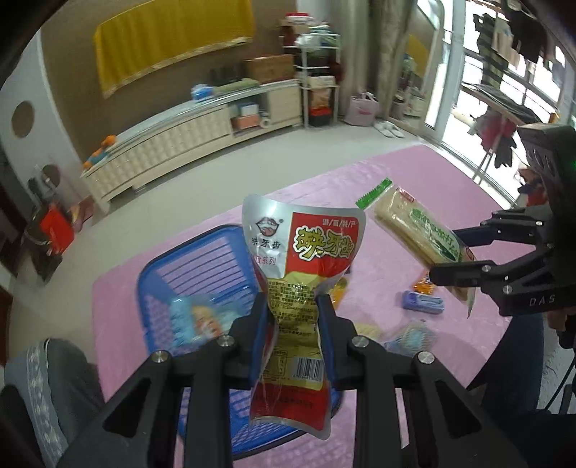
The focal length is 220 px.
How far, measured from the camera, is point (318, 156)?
1396mm

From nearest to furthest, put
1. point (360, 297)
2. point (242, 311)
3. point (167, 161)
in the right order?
point (242, 311) < point (360, 297) < point (167, 161)

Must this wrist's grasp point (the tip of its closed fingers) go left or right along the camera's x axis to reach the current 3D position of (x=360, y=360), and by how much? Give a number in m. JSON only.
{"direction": "right", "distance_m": 0.027}

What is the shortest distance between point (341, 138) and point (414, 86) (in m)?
1.862

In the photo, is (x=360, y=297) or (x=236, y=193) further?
(x=236, y=193)

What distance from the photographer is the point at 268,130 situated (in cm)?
153.8

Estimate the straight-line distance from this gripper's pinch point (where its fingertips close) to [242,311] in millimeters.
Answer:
202

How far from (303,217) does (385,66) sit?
83.85 inches

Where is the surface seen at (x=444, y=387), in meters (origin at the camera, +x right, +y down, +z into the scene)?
(0.053, 0.051, 0.050)

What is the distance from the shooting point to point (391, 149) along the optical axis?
1457 millimetres

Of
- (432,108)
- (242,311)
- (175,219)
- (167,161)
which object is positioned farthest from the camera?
(432,108)

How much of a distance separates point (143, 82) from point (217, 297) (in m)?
1.694

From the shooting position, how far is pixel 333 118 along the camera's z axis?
66.00 inches

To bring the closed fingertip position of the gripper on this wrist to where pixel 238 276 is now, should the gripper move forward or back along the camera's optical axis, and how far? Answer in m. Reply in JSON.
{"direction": "forward", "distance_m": 0.198}

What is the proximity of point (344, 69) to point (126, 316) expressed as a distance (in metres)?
2.011

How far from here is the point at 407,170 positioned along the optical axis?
1.898 feet

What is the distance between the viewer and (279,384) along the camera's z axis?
101 millimetres

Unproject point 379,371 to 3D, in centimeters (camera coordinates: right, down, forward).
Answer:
(3.0, 4.5, 6.2)

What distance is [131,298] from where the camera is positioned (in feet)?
1.222

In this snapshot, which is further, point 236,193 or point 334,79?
point 334,79

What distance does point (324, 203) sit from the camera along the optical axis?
505 millimetres

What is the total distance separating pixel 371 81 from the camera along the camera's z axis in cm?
154.0

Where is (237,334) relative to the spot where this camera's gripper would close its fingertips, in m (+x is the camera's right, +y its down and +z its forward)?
(-0.023, 0.005, -0.043)

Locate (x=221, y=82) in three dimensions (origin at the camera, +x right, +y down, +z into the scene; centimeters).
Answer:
(-53.1, -121.6, 130.1)

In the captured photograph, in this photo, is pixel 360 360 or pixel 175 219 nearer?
pixel 360 360

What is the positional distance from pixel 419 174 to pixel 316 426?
68.4cm

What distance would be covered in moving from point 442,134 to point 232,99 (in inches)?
69.83
